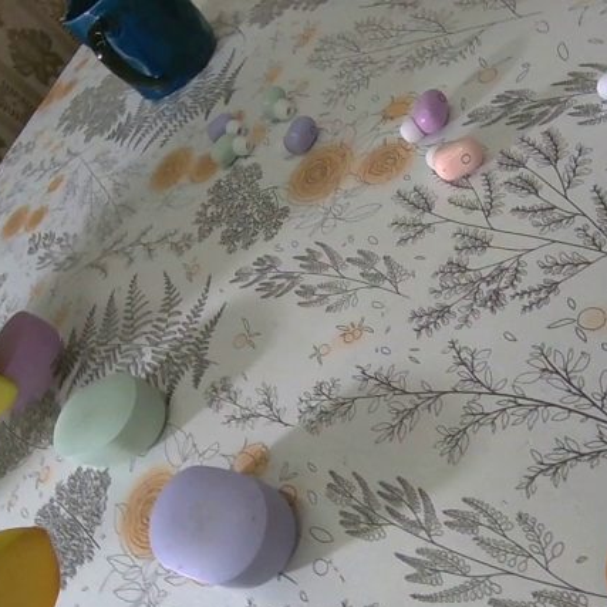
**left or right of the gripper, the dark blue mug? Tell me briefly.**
Confirmed: left.

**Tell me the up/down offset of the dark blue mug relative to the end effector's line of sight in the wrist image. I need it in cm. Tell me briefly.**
Jog 10 cm up.

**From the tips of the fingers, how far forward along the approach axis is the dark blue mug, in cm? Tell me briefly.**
41 cm forward.

